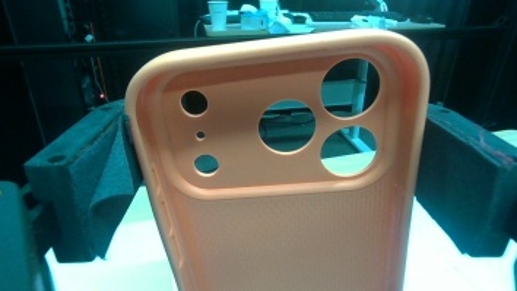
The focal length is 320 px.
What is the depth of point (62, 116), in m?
1.249
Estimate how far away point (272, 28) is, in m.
1.158
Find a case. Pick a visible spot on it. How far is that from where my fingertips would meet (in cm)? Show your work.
Where the fingertips would meet: pixel (271, 123), depth ~ 10.8 cm
Case: pixel (284, 203), depth ~ 9.6 cm
Ahead = object depth - fingertip depth = 9.6 - 10.8 = -1.2 cm
Right of the fingertips ~ 0.3 cm
Down from the fingertips ~ 2.5 cm
Total distance = sqrt(ahead**2 + right**2 + down**2) = sqrt((-1.2)**2 + 0.3**2 + 2.5**2) = 2.8 cm
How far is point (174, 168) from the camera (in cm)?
9.4
